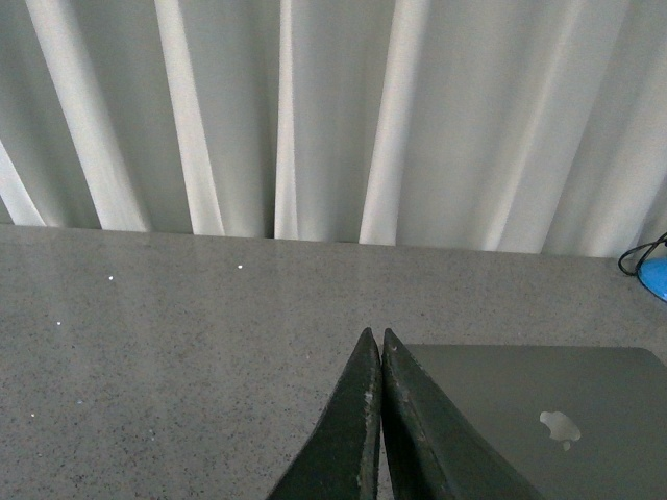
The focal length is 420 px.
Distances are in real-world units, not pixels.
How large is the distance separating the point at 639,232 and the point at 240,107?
61.9 centimetres

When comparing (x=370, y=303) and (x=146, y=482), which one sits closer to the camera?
(x=146, y=482)

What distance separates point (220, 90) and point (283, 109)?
84 millimetres

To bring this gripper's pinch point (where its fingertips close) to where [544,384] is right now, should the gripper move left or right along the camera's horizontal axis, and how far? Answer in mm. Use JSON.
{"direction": "right", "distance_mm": 203}

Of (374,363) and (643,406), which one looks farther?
(643,406)

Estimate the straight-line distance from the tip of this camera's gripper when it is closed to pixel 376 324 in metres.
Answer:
0.395

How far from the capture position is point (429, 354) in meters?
0.440

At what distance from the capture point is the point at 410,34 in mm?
462

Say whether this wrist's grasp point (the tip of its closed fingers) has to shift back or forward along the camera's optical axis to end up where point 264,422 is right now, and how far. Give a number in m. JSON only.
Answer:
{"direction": "forward", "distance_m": 0.271}

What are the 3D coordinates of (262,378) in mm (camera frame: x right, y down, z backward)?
(-71, 122, -415)

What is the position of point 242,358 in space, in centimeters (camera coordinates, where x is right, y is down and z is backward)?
(-9.5, 10.8, -43.6)

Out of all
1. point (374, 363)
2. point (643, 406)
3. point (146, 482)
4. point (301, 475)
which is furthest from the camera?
point (643, 406)

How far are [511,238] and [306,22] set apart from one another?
1.385 feet

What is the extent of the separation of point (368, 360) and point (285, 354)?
0.375 metres

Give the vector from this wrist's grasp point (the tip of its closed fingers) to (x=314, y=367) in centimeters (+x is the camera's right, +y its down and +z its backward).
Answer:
(-2.9, 9.3, -32.8)

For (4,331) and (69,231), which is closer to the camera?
(4,331)

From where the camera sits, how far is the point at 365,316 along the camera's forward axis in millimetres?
502

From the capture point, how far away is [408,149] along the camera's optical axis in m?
0.585

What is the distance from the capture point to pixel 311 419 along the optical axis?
0.378 metres

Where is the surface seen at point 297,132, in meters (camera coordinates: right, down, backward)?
(-0.046, -0.158, -0.532)

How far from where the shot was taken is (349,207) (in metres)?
0.650

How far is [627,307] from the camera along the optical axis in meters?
0.544

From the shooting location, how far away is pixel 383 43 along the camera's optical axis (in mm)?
517

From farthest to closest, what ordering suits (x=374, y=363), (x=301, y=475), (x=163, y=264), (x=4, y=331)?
(x=163, y=264) → (x=4, y=331) → (x=374, y=363) → (x=301, y=475)

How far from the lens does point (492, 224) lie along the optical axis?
2.101 feet

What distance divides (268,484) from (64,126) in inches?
22.09

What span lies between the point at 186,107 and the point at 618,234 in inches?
25.72
